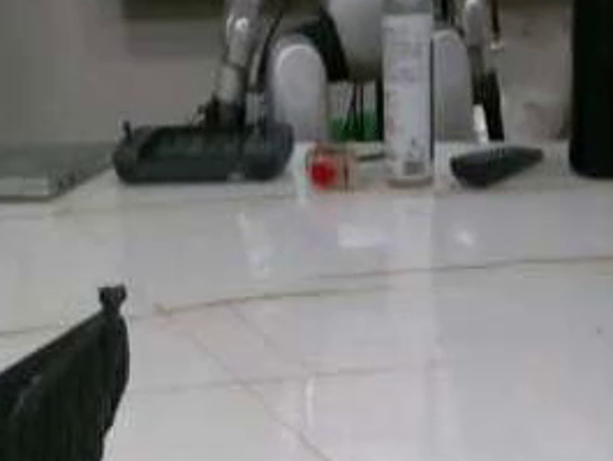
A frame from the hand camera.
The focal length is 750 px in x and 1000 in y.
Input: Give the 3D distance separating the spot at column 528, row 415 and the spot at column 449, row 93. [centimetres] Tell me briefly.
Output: roughly 81.4 centimetres
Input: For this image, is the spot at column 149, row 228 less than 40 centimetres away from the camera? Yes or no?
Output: No
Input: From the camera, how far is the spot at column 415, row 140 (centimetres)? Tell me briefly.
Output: Maybe 81.3 centimetres.
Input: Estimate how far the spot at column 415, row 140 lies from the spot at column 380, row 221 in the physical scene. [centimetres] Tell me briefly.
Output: Looks like 11.3 centimetres.
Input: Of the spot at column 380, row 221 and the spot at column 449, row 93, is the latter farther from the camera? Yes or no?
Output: Yes
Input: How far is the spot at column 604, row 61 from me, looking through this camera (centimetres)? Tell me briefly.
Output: Its depth is about 77.3 centimetres.
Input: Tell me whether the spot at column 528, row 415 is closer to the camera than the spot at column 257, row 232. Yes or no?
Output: Yes
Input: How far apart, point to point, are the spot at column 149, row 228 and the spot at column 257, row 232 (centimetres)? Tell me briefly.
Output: Best guess: 11.6 centimetres.
